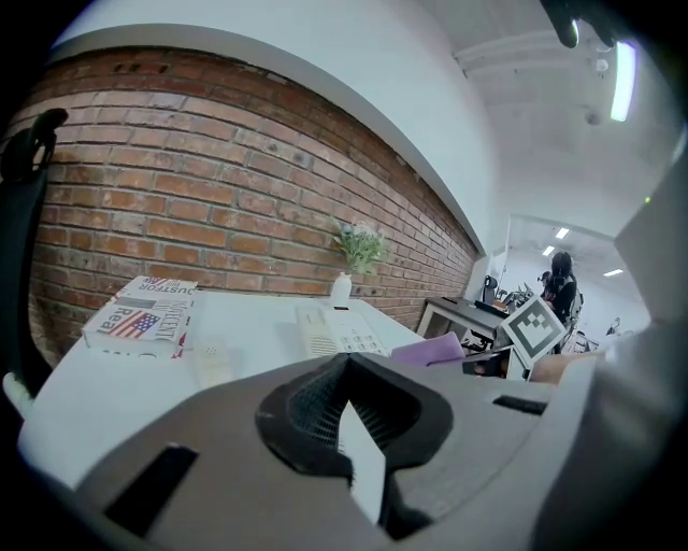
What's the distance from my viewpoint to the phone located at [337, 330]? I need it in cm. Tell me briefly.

The z-distance from the camera to the phone located at [337, 330] is 30.2cm.

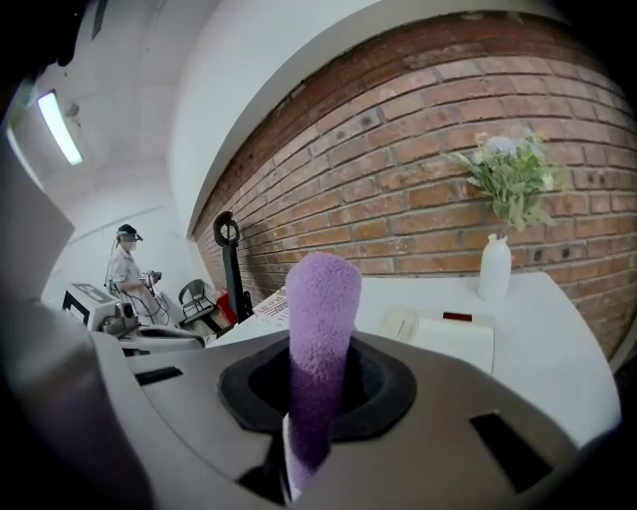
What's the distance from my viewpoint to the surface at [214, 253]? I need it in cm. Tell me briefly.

The z-distance from the camera to the surface at [214, 253] is 158.2cm.

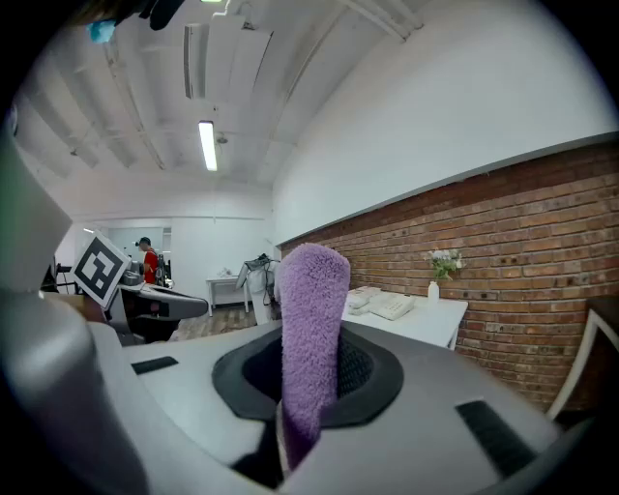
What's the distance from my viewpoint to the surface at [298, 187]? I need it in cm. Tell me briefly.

The z-distance from the camera to the surface at [298, 187] is 225.2cm.

